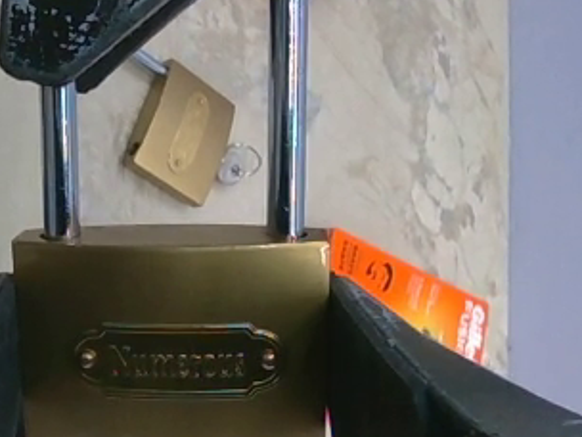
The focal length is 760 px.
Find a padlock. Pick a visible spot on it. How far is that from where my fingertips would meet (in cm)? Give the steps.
Where the fingertips would meet: pixel (174, 292), depth ≈ 14.9 cm
Padlock: pixel (180, 133), depth ≈ 40.5 cm
Forward = object depth - fingertip depth = 40.5 - 14.9 = 25.6 cm
Right of the fingertips ≈ 0.1 cm
Down from the fingertips ≈ -5.4 cm
Distance = sqrt(forward^2 + right^2 + down^2) = sqrt(25.6^2 + 0.1^2 + (-5.4)^2) = 26.2 cm
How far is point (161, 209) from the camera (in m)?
0.413
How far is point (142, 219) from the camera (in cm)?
40.5
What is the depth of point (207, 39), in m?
0.445
